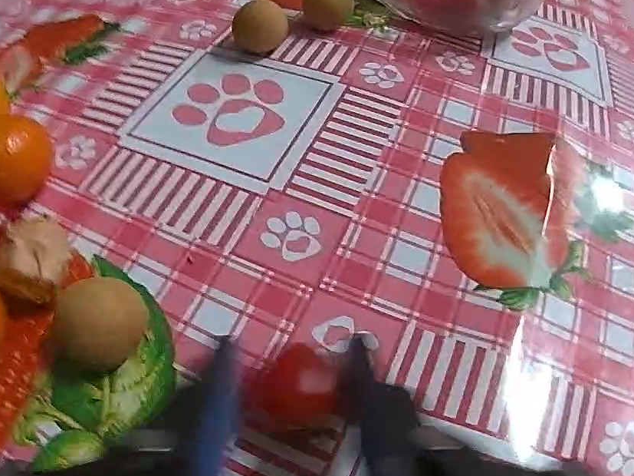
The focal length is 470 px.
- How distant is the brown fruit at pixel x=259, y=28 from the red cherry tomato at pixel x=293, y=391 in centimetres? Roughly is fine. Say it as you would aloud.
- Sixteen centimetres
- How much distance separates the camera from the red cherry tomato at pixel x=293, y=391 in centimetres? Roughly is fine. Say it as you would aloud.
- Eleven centimetres
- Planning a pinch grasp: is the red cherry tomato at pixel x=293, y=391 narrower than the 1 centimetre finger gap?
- No
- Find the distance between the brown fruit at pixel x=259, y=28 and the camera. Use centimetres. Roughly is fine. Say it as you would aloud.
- Twenty centimetres
